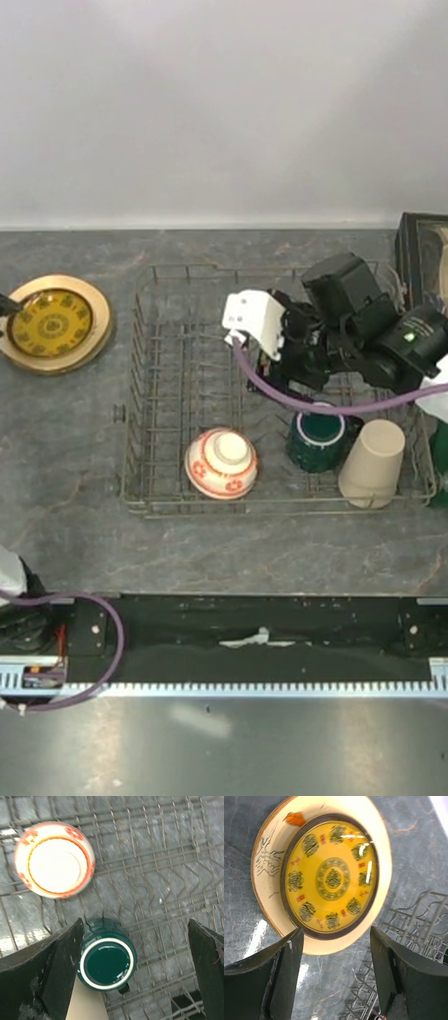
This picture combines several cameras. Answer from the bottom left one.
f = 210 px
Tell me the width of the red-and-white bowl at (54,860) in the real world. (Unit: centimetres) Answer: Just about 10.7 cm.
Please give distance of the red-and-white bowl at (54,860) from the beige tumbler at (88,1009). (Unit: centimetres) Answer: Straight line: 19.2 cm.
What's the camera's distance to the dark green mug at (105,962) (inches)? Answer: The camera is 10.8 in from the dark green mug at (105,962).
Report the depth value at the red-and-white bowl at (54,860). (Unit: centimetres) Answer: Estimated at 26.5 cm.
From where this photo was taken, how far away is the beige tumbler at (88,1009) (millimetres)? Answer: Roughly 264 mm from the viewpoint.
